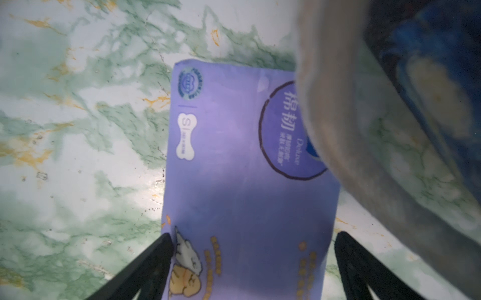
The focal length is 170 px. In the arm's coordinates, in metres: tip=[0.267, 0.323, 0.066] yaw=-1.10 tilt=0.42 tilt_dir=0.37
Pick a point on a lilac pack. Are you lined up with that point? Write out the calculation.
Lilac pack: pixel (252, 188)
Where the gripper would land: (251, 242)
Offset right in the picture ~ 0.000 m
Offset up in the picture ~ 0.031 m
Picture right, in the arm's axes = (cos(yaw), sin(yaw)) = (cos(-1.10), sin(-1.10)) = (0.454, -0.891)
Picture up, in the arm's axes = (-sin(yaw), cos(yaw)) = (0.891, 0.454)
Move = offset right * picture right + offset up * picture up = 0.000 * (0.454, -0.891) + 0.031 * (0.891, 0.454) = (0.028, 0.014) m
Target = tip + move = (0.267, 0.323) + (0.028, 0.014) = (0.295, 0.337) m
Distance to move = sqrt(0.028**2 + 0.014**2) = 0.031 m
Lined up (within 0.02 m)? 0.031 >= 0.02, so no
